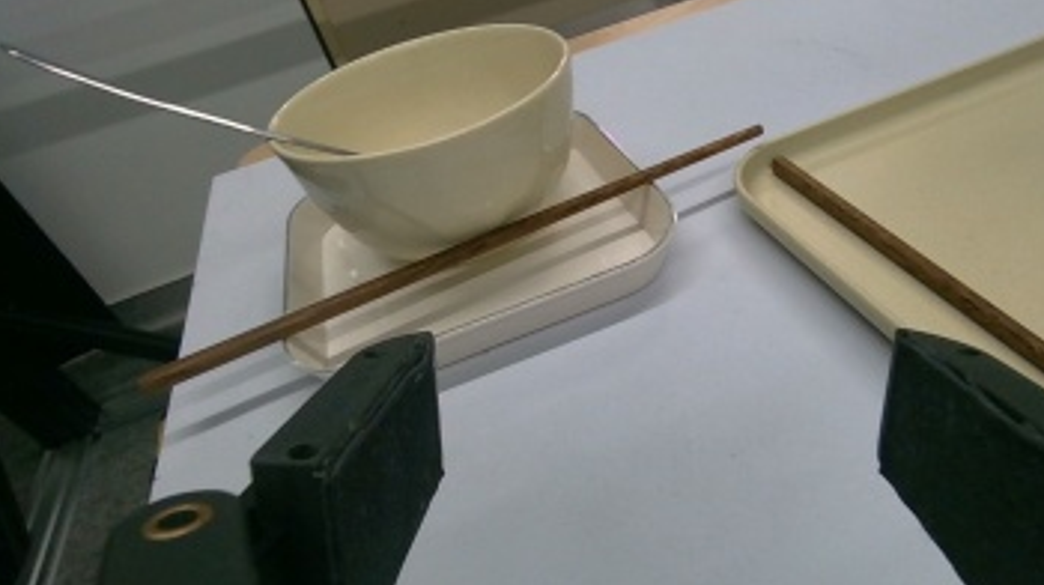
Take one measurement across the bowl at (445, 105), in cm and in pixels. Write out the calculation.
Real size ≈ 10.2 cm
Edge pixels: (308, 190), (571, 85)
Size in the image = √((571 − 308)² + (190 − 85)²) = 283 px
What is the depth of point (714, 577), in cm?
15.6
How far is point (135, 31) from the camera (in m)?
1.13
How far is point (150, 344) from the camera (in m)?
1.20
